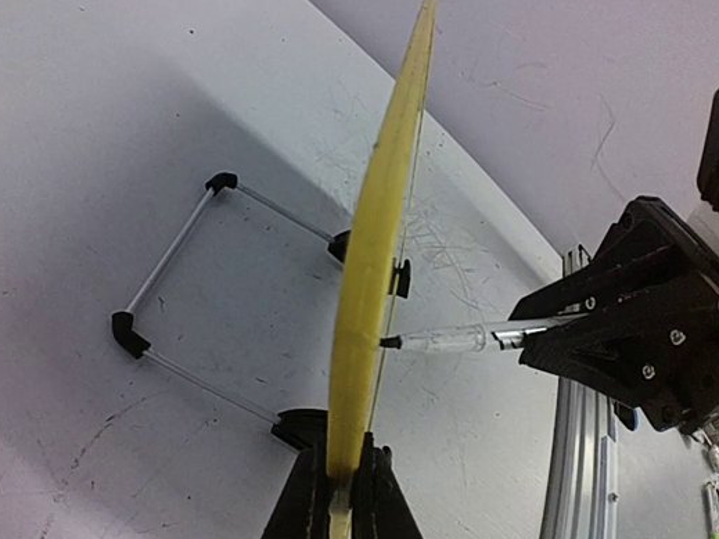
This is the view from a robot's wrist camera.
Which way is the marker at column 506, row 336 from the fingertips, left or right, and how far in m?
=> right by 0.054m
distance camera the marker at column 506, row 336
Report lengths in m.
=> around 0.150m
